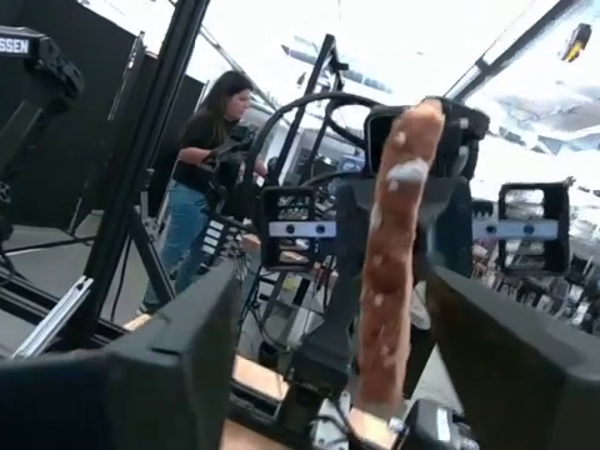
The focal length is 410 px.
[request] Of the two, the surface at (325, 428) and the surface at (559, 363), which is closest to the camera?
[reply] the surface at (559, 363)
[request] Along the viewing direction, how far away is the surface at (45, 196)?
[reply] 136.5 in
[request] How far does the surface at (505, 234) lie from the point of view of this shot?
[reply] 9.4 in
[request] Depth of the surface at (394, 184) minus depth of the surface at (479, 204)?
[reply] -4.5 in
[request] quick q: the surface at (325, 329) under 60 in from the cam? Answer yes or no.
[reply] yes
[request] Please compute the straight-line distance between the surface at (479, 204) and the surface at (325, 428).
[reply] 19.4 in
